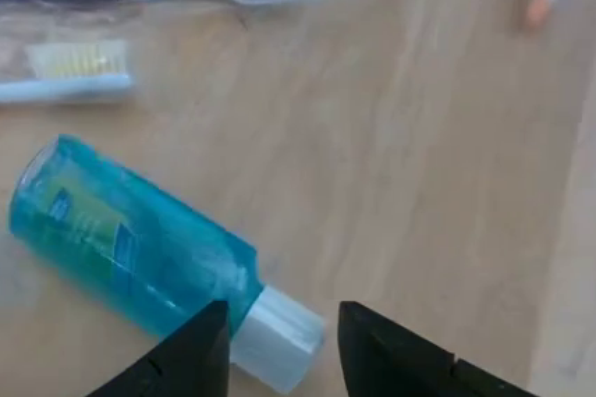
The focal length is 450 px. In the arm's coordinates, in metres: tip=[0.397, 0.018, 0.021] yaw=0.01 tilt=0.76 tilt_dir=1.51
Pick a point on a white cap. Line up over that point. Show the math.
White cap: pixel (281, 339)
Spot straight below the gripper: (279, 323)
Error right in the picture ≈ 0.001 m
Error up in the picture ≈ -0.004 m
Picture right, in the arm's axes = (cos(yaw), sin(yaw)) = (cos(0.01), sin(0.01)) = (1.000, 0.010)
Picture up, in the arm's axes = (-sin(yaw), cos(yaw)) = (-0.010, 1.000)
Move = error right × picture right + error up × picture up = 0.001 × (1.000, 0.010) + (-0.004) × (-0.010, 1.000) = (0.001, -0.004) m
Goal = tip + move = (0.397, 0.018) + (0.001, -0.004) = (0.398, 0.014) m
Distance to move = √(0.001² + (-0.004)²) = 0.004 m
Lined up before moving (within 0.02 m)? 0.004 < 0.02, so yes
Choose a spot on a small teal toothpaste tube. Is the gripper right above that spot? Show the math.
Small teal toothpaste tube: pixel (127, 254)
Spot straight below the gripper: (279, 323)
Error right in the picture ≈ -0.039 m
Error up in the picture ≈ 0.017 m
Picture right, in the arm's axes = (cos(yaw), sin(yaw)) = (cos(0.01), sin(0.01)) = (1.000, 0.010)
Picture up, in the arm's axes = (-sin(yaw), cos(yaw)) = (-0.010, 1.000)
Move = error right × picture right + error up × picture up = -0.039 × (1.000, 0.010) + 0.017 × (-0.010, 1.000) = (-0.039, 0.017) m
Goal = tip + move = (0.397, 0.018) + (-0.039, 0.017) = (0.358, 0.035) m
Distance to move = √((-0.039)² + 0.017²) = 0.043 m
Lined up (within 0.02 m)? 0.043 ≥ 0.02, so no
